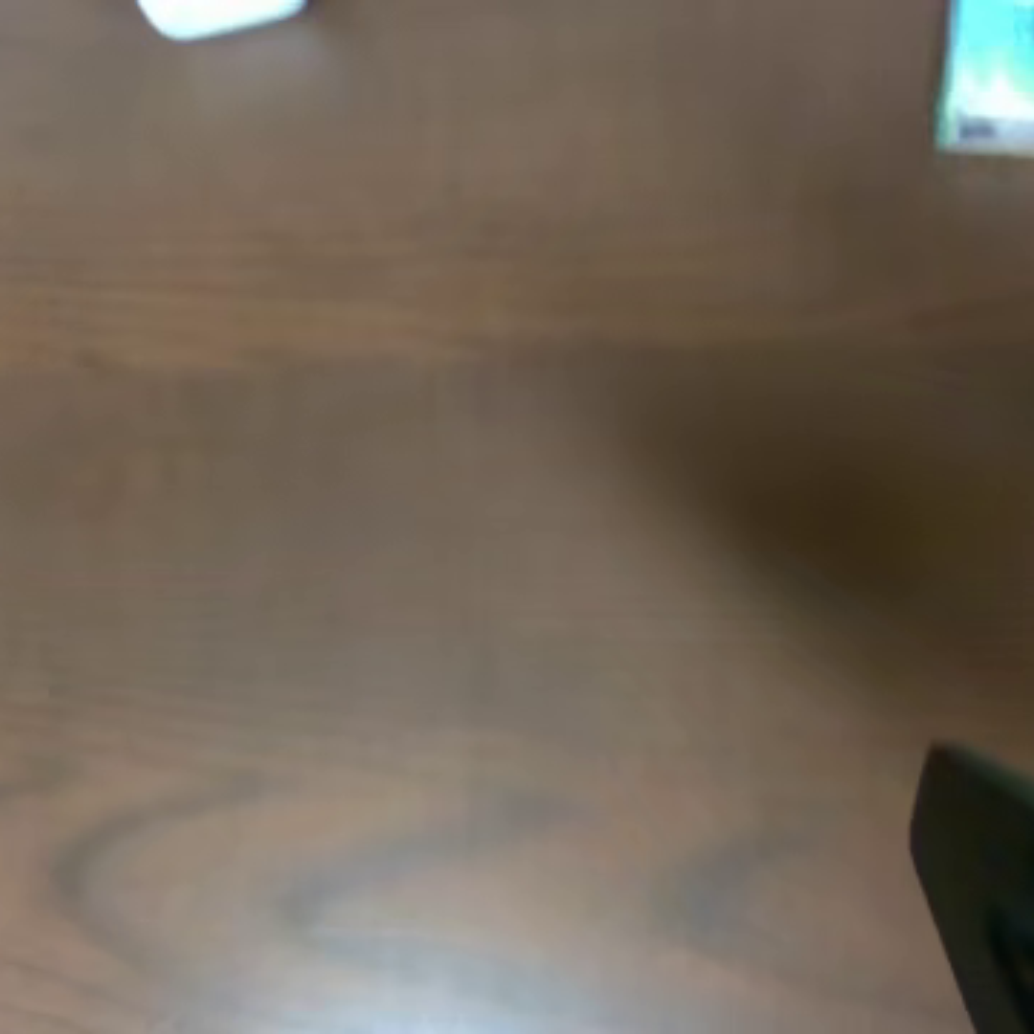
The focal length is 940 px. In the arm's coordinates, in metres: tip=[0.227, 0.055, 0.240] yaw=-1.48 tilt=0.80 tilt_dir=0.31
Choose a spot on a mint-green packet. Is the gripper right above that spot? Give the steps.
Mint-green packet: at (1026, 44)
Going straight down, the gripper lands at: (573, 852)
Offset right in the image ~ 0.191 m
Offset up in the image ~ 0.291 m
Image right, in the arm's axes = (cos(yaw), sin(yaw)) = (cos(-1.48), sin(-1.48)) = (0.091, -0.996)
Image up, in the arm's axes = (-sin(yaw), cos(yaw)) = (0.996, 0.091)
Move = offset right * image right + offset up * image up = 0.191 * (0.091, -0.996) + 0.291 * (0.996, 0.091) = (0.307, -0.164) m
New position = tip + move = (0.227, 0.055) + (0.307, -0.164) = (0.534, -0.109) m
Length of the move = sqrt(0.307**2 + (-0.164)**2) = 0.348 m
Lined up (within 0.02 m)? 0.348 >= 0.02, so no
